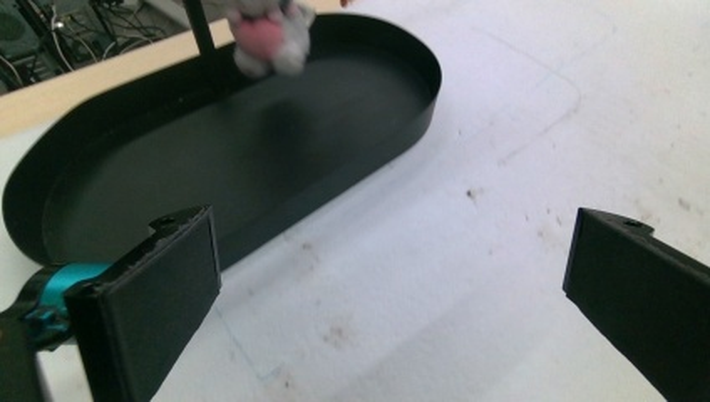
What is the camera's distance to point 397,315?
19.4 cm

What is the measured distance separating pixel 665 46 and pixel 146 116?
19.52 inches

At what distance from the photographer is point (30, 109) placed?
1.000ft

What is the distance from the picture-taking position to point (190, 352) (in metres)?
0.178

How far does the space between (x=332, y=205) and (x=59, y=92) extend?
0.280 metres

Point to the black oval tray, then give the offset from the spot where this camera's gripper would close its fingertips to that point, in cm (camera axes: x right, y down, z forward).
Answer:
[252, 158], offset (-8.2, -3.6, 14.3)

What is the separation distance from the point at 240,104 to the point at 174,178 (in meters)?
0.081

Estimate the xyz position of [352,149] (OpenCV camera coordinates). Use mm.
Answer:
(-1, -36, 262)

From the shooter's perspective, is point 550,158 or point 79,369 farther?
point 550,158

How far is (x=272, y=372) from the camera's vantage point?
6.89 inches

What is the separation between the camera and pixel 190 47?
0.358 metres

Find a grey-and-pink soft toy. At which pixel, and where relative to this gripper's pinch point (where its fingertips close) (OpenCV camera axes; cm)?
[267,32], offset (-6.5, -11.2, 11.4)

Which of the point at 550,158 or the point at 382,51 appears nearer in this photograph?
the point at 550,158

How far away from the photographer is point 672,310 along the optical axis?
0.066m

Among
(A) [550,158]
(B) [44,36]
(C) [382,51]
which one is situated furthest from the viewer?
(B) [44,36]

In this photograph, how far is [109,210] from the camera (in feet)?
0.745

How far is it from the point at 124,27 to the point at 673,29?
5.433 feet

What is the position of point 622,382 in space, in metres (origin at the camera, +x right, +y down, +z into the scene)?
(0.133, 0.090, 0.178)

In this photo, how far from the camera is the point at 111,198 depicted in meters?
0.232
